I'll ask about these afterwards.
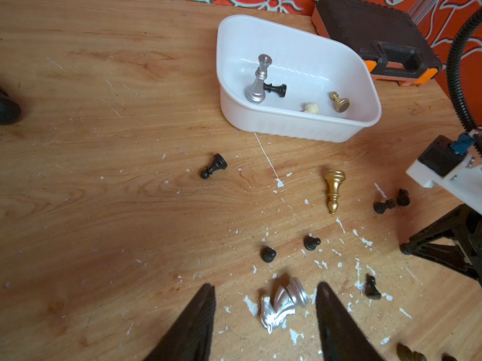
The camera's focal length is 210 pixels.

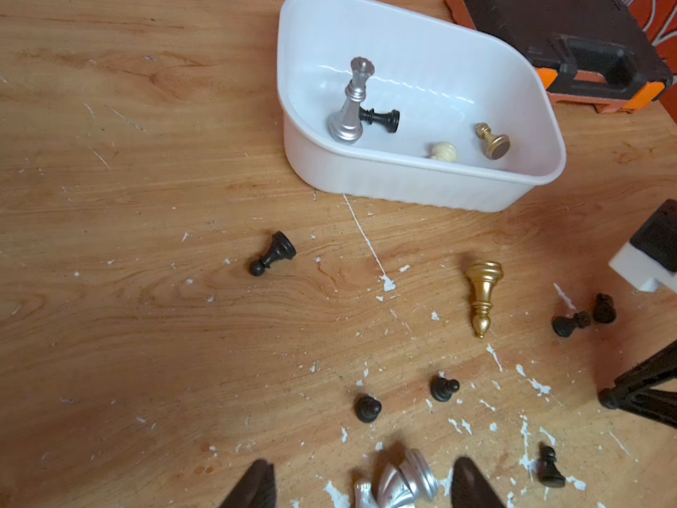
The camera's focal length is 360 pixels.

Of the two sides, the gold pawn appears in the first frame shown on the right.
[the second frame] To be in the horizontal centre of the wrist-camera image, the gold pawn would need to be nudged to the left.
